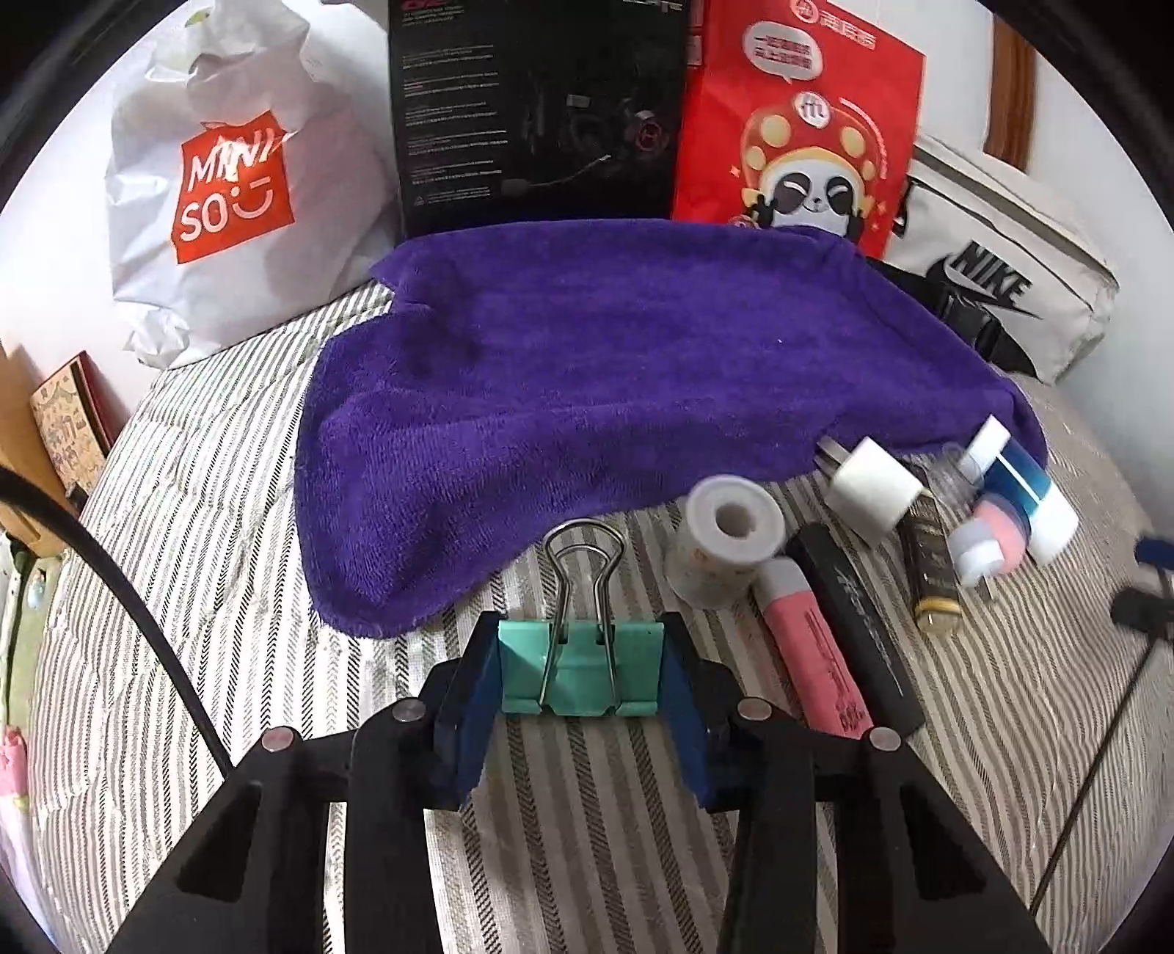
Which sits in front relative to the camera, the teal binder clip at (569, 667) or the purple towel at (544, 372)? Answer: The teal binder clip is closer.
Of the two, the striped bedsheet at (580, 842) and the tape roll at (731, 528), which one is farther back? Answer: The tape roll is further.
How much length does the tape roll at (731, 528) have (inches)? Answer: My estimate is 1.6 in.
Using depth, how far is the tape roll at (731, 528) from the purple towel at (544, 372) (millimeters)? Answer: They're about 115 mm apart.
